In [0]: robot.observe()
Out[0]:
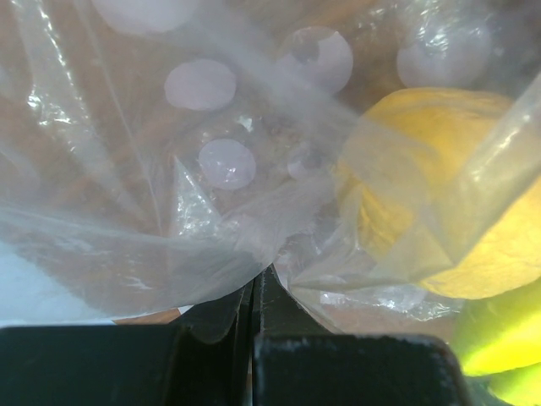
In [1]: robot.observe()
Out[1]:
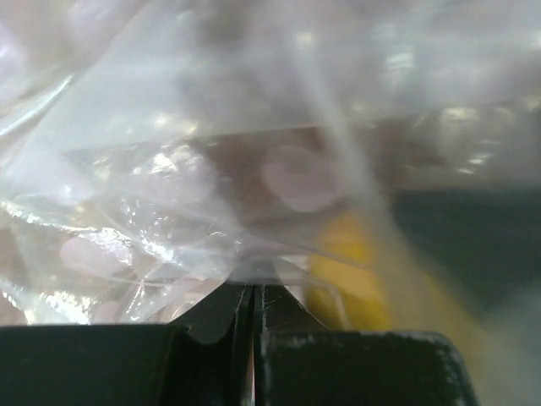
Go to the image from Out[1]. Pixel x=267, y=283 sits 4.2 inches from the camera.
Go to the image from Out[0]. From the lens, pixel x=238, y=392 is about 2.6 inches away.
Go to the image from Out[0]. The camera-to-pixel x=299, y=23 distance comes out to 4.5 inches.
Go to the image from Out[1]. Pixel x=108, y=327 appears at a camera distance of 1.3 inches.
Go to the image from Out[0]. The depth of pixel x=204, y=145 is 6.1 inches.
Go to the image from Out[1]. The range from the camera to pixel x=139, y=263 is 5.0 inches.
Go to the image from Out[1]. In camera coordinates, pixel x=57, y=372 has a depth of 1.2 inches.
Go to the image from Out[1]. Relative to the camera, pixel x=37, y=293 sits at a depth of 5.6 inches.
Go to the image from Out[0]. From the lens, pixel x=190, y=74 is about 5.4 inches away.
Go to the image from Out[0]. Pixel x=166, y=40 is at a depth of 5.1 inches.
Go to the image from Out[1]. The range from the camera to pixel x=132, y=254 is 5.0 inches.
